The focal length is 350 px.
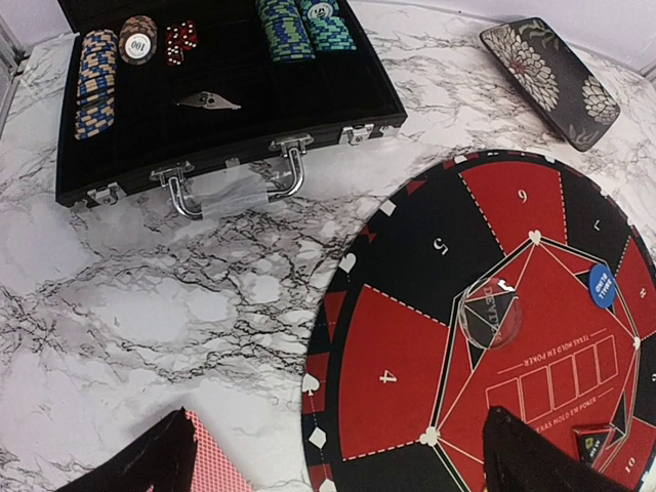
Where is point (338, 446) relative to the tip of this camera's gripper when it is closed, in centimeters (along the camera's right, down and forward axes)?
(0.2, 8.9, 13.5)

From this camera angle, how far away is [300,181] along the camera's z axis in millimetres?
261

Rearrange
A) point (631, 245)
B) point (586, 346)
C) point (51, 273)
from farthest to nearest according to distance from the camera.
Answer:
1. point (631, 245)
2. point (586, 346)
3. point (51, 273)

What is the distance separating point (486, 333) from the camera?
0.851 ft

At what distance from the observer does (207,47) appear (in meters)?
0.291

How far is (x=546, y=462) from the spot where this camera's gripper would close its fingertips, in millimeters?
59

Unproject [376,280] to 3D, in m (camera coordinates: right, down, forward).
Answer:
(0.032, 0.021, 0.264)

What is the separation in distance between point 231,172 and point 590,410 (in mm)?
417

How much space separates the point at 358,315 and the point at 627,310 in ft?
1.078

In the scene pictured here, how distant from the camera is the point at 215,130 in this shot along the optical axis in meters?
0.271

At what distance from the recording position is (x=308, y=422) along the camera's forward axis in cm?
23.0

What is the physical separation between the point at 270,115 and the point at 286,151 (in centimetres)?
4.8

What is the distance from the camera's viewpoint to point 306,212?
0.893ft

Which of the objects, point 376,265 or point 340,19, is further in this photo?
point 340,19

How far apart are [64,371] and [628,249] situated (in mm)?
602

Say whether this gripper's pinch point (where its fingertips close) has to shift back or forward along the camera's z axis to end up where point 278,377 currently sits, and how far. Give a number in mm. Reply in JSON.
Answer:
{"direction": "forward", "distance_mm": 144}

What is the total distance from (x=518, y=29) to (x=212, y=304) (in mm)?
512

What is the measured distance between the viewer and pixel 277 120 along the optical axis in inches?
10.62

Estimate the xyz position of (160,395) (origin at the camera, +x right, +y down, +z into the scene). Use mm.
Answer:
(-129, 105, 220)

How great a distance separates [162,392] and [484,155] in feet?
1.161

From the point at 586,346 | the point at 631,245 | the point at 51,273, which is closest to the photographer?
the point at 51,273

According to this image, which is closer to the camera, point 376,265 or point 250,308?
point 250,308

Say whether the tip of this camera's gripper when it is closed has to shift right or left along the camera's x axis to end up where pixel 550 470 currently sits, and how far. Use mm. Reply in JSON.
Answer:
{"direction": "right", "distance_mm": 46}

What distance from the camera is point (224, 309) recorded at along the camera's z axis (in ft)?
0.801

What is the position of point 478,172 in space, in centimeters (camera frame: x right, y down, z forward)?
(13.8, -7.7, 30.7)

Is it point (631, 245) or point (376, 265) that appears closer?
point (376, 265)

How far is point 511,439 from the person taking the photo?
73 millimetres
